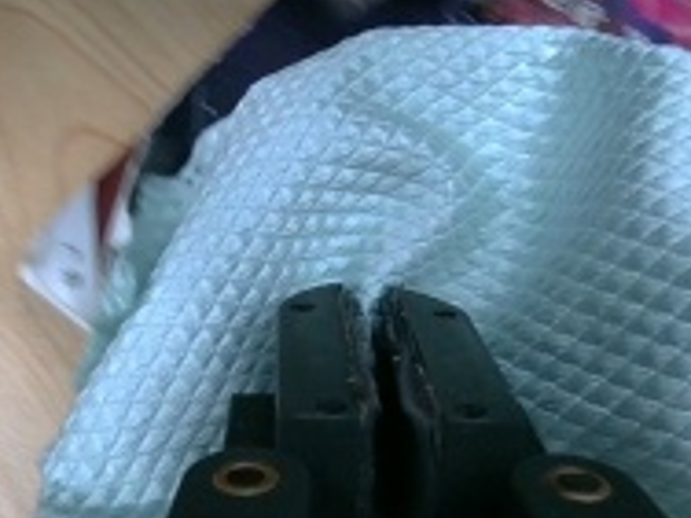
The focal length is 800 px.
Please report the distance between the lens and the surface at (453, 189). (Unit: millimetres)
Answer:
Its depth is about 108 millimetres.
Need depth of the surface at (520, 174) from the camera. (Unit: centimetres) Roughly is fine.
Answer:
The surface at (520, 174) sits about 11 centimetres away.
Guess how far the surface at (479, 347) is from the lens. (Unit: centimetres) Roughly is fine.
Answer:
About 8 centimetres from the camera.
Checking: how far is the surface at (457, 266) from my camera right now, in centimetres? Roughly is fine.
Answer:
11 centimetres or so.
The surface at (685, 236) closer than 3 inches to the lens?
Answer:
No
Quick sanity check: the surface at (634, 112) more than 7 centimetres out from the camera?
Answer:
Yes
